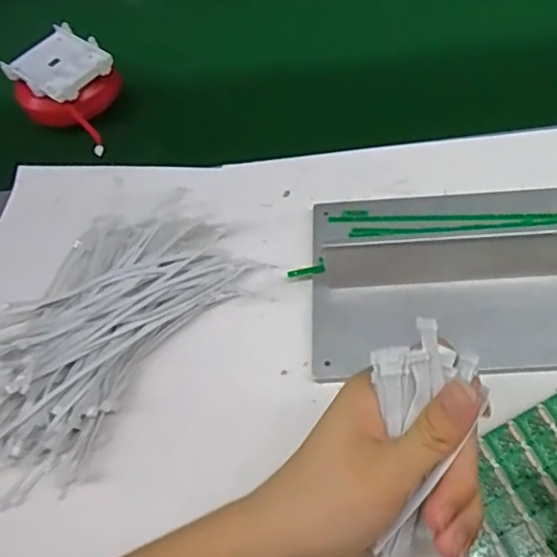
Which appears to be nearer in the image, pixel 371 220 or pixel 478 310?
pixel 478 310

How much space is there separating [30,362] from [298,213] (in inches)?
8.23

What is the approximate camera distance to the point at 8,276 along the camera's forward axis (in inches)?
17.89

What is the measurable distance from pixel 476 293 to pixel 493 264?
0.086ft

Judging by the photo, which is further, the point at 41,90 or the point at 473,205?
the point at 41,90

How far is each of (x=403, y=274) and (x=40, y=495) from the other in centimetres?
26.2

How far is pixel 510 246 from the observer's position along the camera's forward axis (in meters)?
0.353

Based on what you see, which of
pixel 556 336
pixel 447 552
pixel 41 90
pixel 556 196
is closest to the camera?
pixel 447 552

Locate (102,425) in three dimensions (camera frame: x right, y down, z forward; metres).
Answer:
(-0.107, 0.090, 0.383)

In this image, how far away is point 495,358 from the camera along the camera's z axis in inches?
14.30

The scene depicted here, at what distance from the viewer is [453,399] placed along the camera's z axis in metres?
0.242

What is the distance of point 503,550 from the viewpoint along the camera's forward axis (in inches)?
11.95

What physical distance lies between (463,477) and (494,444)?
92 millimetres

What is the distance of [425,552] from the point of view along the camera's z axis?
33.4 centimetres

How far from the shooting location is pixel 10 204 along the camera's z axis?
48.6cm

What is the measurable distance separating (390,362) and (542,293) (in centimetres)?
17.8

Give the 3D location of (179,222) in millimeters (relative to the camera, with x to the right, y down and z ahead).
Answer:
(-70, -43, 435)

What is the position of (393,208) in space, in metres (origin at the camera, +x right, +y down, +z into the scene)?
(0.090, -0.054, 0.425)

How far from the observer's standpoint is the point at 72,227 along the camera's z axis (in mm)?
456

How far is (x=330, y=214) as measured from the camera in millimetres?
430

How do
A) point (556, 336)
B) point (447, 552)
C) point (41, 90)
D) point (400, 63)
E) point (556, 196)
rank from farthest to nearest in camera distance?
point (400, 63) → point (41, 90) → point (556, 196) → point (556, 336) → point (447, 552)

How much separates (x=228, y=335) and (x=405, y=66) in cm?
41.3

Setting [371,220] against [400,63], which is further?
[400,63]
